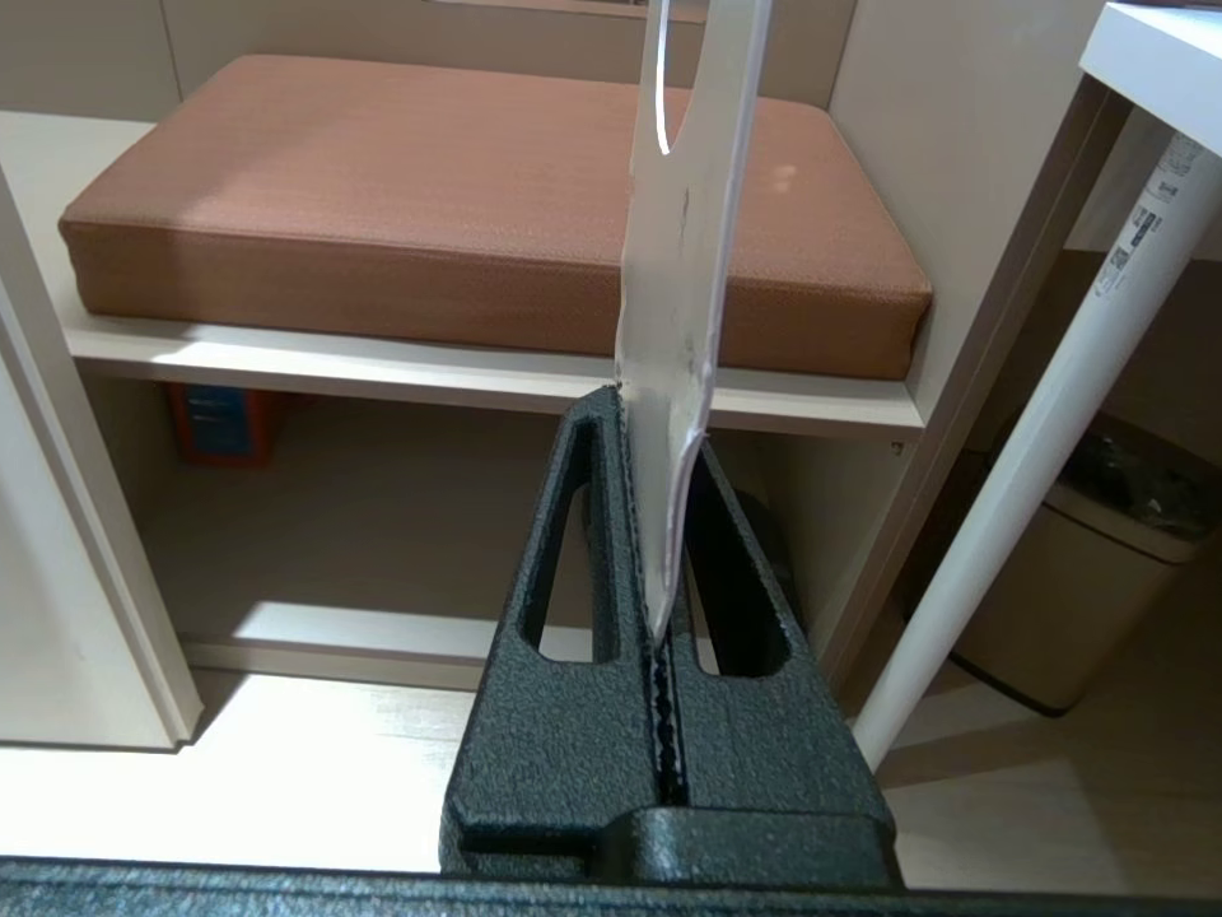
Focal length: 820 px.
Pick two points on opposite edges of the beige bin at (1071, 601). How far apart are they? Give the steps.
Physical span ~ 32.5 cm
Endpoints: (1011, 695), (1172, 446)
Apparent span = sqrt((1172 - 1011)**2 + (695 - 446)**2) = 297 px
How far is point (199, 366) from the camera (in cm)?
65.2
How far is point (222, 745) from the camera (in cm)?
86.1
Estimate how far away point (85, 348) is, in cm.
65.4
